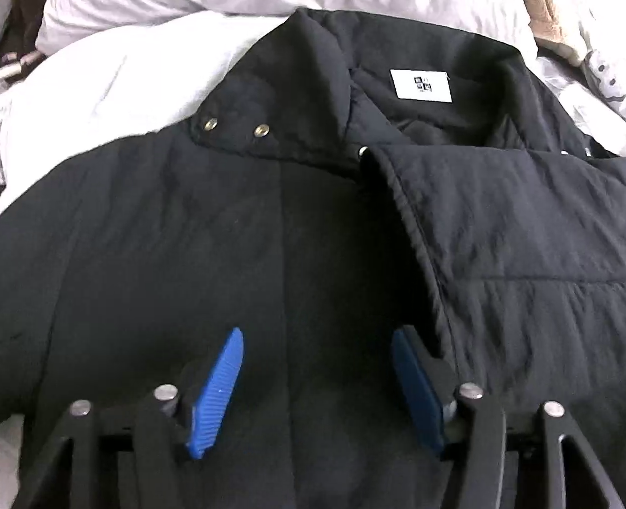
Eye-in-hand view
> What is the distance between the camera and the spot at (460, 36)? No need to be exact.
9 inches
> Tell me the distance from the viewpoint to the spot at (90, 214). No need to be exact.
8 inches
> Relative to the camera, is the spot at (188, 43) farther off than the spot at (257, 449)? Yes or no?
yes
> Tell me the distance from the camera to the spot at (438, 201). No need to be exact.
6 inches
